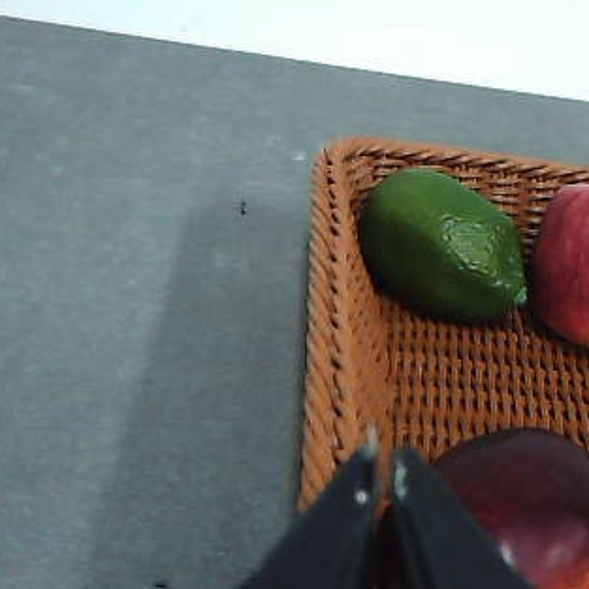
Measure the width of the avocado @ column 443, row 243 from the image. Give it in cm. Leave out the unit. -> 5.8
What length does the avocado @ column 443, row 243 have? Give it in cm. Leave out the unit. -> 8.2
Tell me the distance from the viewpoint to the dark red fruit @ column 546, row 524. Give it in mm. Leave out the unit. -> 207
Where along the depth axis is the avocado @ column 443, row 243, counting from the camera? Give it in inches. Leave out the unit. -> 14.0
